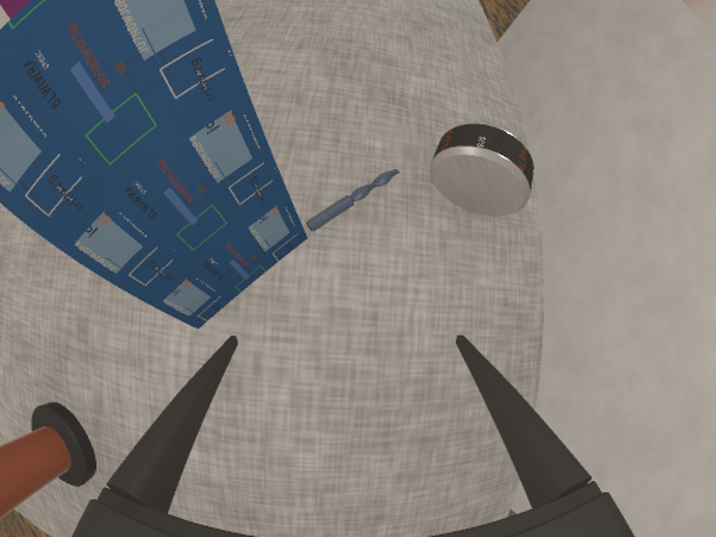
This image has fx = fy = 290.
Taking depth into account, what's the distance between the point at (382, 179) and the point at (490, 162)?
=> 0.091 meters
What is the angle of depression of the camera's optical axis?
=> 77 deg
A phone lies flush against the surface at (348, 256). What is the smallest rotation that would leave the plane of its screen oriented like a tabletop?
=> 0 deg
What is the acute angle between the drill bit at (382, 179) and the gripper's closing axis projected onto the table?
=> 37 deg
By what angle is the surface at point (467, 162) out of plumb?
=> 0 deg
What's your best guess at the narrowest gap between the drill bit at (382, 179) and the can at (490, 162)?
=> 0.026 meters
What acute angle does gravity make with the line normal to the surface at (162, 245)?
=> 67 deg
